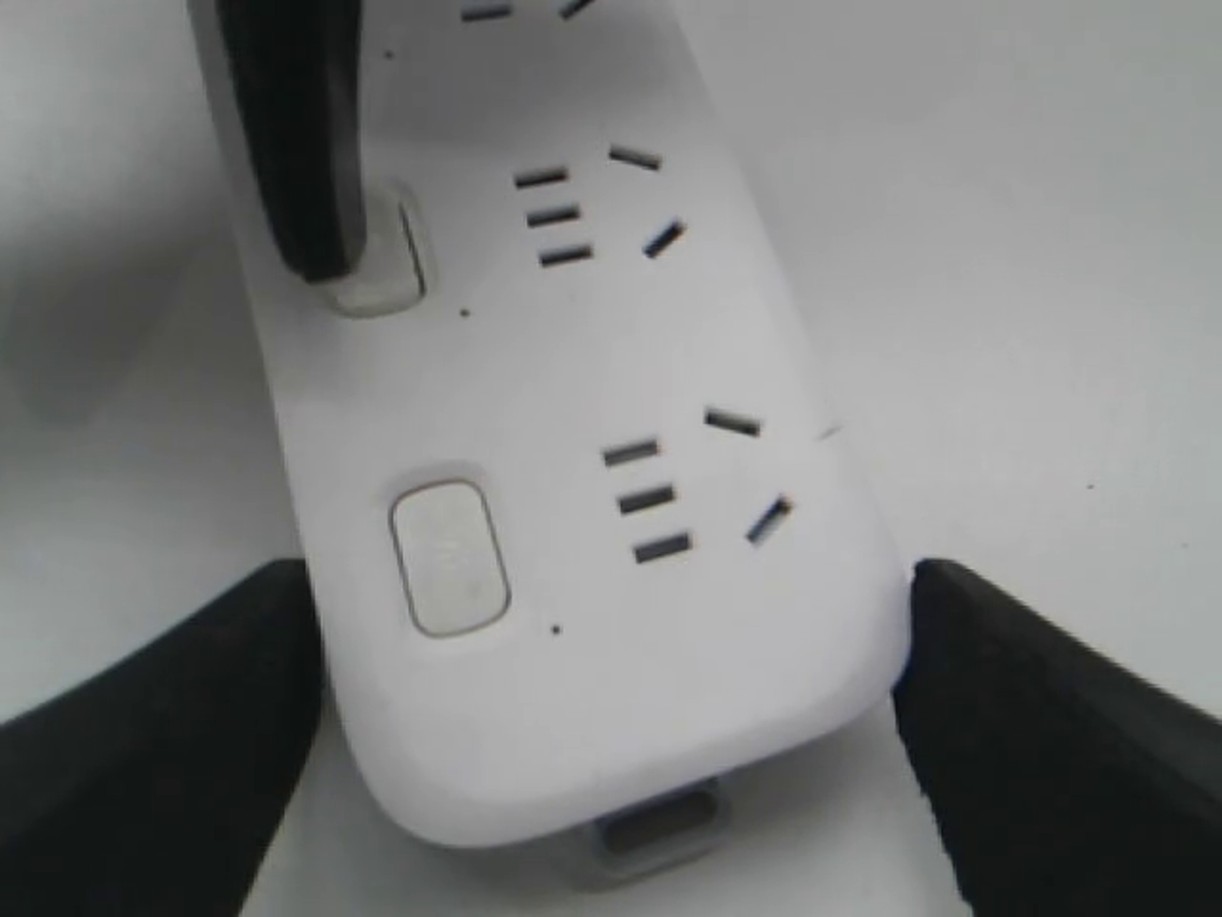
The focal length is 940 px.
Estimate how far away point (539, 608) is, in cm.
10.0
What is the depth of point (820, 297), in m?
0.160
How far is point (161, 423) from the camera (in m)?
0.136
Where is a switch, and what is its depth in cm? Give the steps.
Pixel: (443, 526)
Endpoints: (432, 488), (468, 631)
Size in pixels = √((468 − 432)² + (631 − 488)²) = 147 px
True size ≈ 1.6 cm
Depth = focal length × true size / size in pixels = 940 × 1.6 / 147 = 10.2 cm
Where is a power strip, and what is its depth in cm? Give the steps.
Pixel: (608, 581)
Endpoints: (290, 478), (789, 301)
Size in pixels = √((789 − 290)² + (478 − 301)²) = 529 px
True size ≈ 6.2 cm
Depth = focal length × true size / size in pixels = 940 × 6.2 / 529 = 11.0 cm
